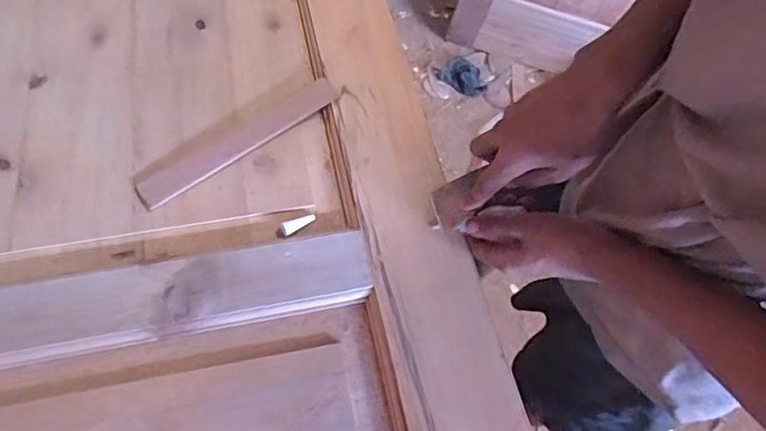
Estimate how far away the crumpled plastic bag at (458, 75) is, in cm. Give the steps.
Opposite edges: (429, 76), (495, 76)
Actual span ≈ 20.7 cm
Apparent span = 495 - 429 = 66 px
Focal length ≈ 540 px
Depth = focal length · actual span / apparent span = 540 · 20.7 / 66 = 169.4 cm
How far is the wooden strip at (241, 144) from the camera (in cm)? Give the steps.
Opposite edges: (137, 197), (330, 81)
Actual span ≈ 23.9 cm
Apparent span = √((330 - 137)² + (197 - 81)²) = 225 px
Depth = focal length · actual span / apparent span = 540 · 23.9 / 225 = 57.4 cm
